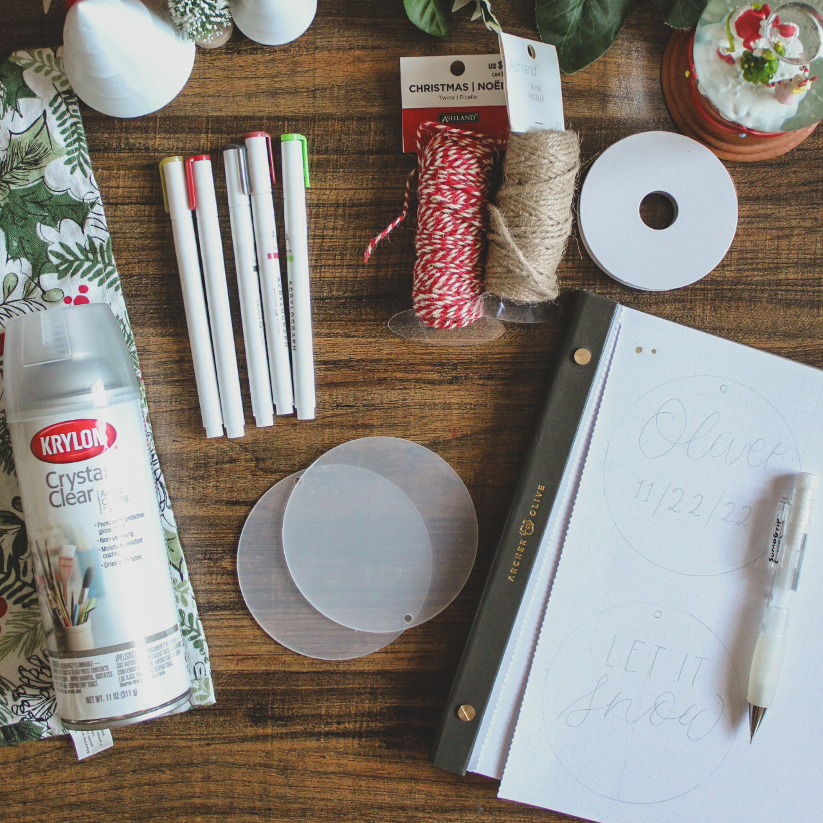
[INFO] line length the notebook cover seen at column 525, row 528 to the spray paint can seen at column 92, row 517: 20.7 centimeters.
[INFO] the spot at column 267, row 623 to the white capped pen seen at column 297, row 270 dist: 18.0 centimeters.
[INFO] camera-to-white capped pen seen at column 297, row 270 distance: 45.0 centimeters.
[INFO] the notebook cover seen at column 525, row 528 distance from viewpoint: 45.3 centimeters.
